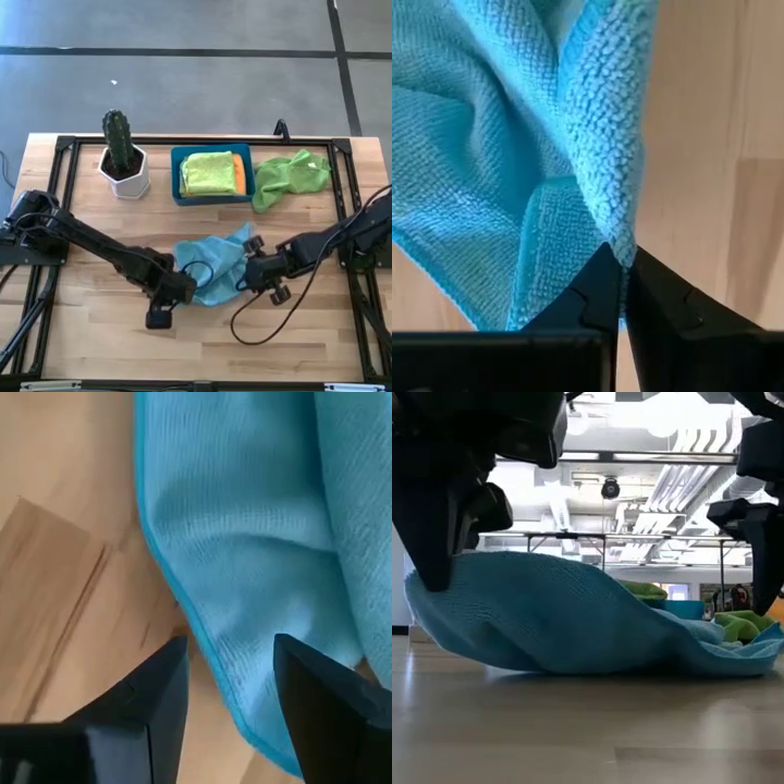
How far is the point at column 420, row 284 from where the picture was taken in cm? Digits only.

15.3

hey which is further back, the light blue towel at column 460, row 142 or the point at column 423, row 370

light blue towel at column 460, row 142

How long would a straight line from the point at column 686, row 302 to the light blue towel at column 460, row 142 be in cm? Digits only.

10.6

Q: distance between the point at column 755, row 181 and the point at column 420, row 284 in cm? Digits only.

15.9

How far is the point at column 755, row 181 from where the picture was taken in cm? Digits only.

16.3

